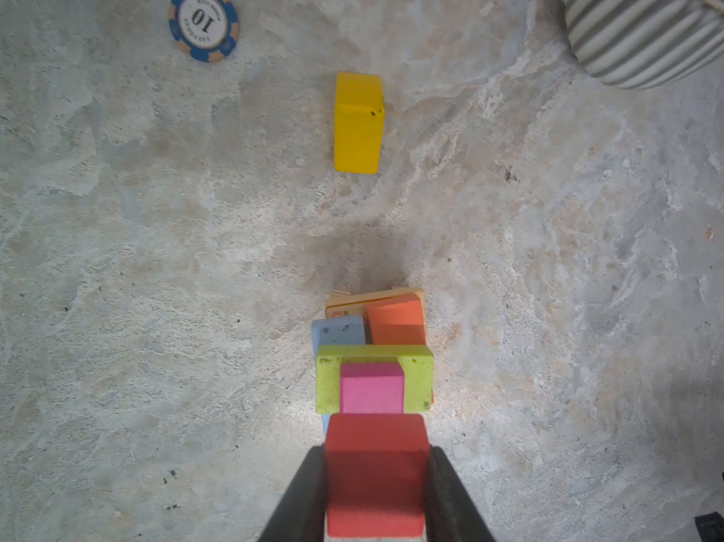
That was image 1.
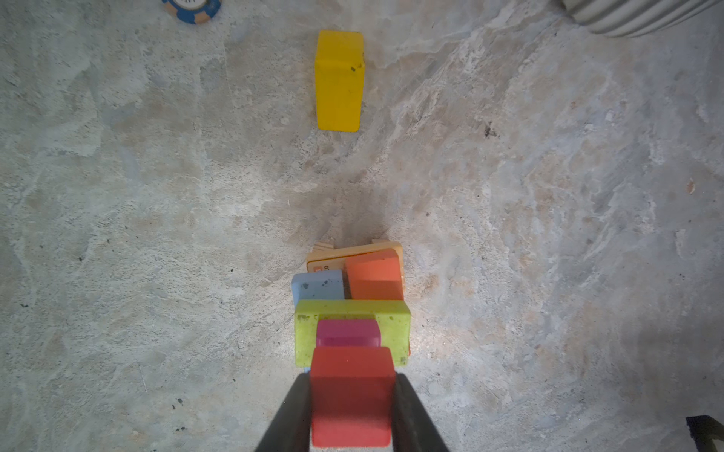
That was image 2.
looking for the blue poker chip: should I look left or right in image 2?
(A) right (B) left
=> (B)
